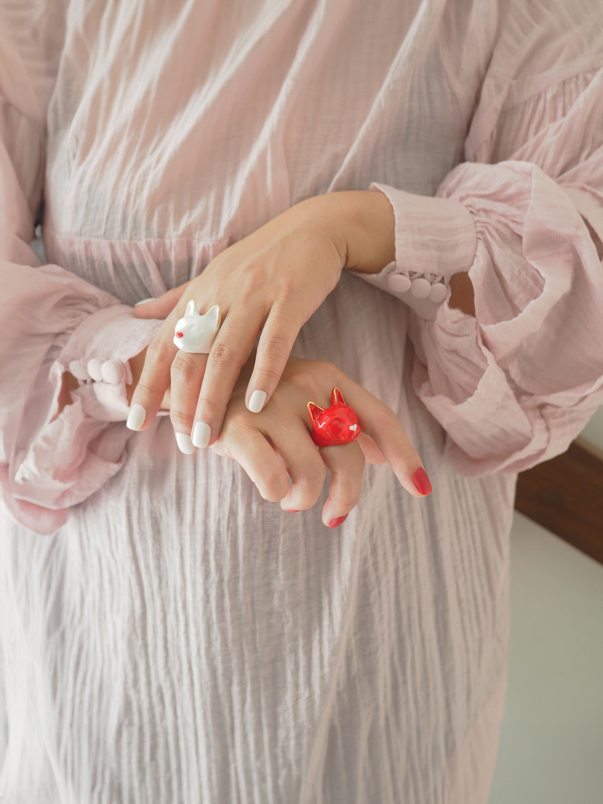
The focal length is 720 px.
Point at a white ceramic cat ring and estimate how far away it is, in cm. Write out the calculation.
Location: (197, 330)
Endpoints: (185, 350), (215, 304)
Size in pixels = √((215 − 185)² + (350 − 304)²) = 55 px
Physical size ≈ 3.0 cm
Distance from the camera = focal length × physical size / size in pixels = 720 × 3.0 / 55 = 39.3 cm
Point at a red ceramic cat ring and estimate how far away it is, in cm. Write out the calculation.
Location: (333, 422)
Endpoints: (331, 391), (338, 444)
Size in pixels = √((338 − 331)² + (444 − 391)²) = 53 px
Physical size ≈ 2.8 cm
Distance from the camera = focal length × physical size / size in pixels = 720 × 2.8 / 53 = 38.0 cm
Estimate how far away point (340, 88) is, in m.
0.48
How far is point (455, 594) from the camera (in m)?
0.51
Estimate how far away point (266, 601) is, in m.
0.45
